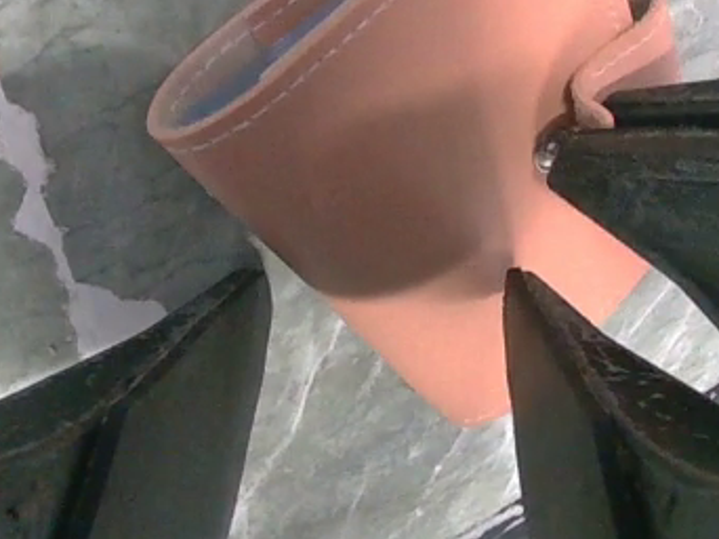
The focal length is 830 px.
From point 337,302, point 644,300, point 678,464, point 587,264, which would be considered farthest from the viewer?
point 644,300

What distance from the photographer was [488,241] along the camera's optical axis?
0.15m

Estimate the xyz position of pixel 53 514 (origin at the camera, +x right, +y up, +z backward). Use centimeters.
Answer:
(-2.4, -1.9, -6.9)

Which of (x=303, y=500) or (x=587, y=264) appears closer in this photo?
(x=587, y=264)

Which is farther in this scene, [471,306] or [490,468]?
[490,468]

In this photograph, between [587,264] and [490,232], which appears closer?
[490,232]

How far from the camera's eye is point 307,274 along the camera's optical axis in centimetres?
13.8

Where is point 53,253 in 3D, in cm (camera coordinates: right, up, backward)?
(-4.7, 0.3, -13.0)

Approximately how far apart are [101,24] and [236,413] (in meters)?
0.06

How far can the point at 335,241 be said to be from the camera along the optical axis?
132mm

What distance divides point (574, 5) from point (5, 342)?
4.19 inches

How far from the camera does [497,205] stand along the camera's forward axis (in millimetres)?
144

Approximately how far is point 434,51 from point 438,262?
0.04 meters

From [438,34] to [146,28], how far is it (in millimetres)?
42

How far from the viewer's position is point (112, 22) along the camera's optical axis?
0.368ft

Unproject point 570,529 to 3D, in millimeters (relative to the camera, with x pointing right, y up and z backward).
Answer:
(23, -28, -91)

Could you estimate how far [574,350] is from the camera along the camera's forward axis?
0.10 metres

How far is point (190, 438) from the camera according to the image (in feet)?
0.34

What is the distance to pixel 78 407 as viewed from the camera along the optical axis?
0.08 meters

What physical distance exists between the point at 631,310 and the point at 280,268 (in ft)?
0.38

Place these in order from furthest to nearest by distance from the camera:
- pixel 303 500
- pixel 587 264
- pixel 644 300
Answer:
pixel 644 300 > pixel 303 500 > pixel 587 264

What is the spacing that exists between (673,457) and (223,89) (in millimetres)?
81

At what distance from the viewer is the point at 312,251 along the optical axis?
0.434 ft
